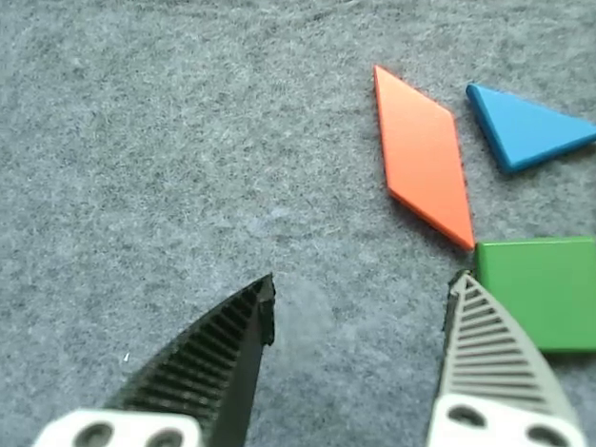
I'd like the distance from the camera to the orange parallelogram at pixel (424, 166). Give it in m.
Around 0.146m

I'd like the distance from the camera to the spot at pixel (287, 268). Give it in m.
Around 0.158m

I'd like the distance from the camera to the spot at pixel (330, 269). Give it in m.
Around 0.155m

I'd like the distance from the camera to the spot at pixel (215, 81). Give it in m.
Around 0.180m

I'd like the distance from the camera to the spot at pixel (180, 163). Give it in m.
Around 0.175m

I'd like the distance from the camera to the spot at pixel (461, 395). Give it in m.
Around 0.080m

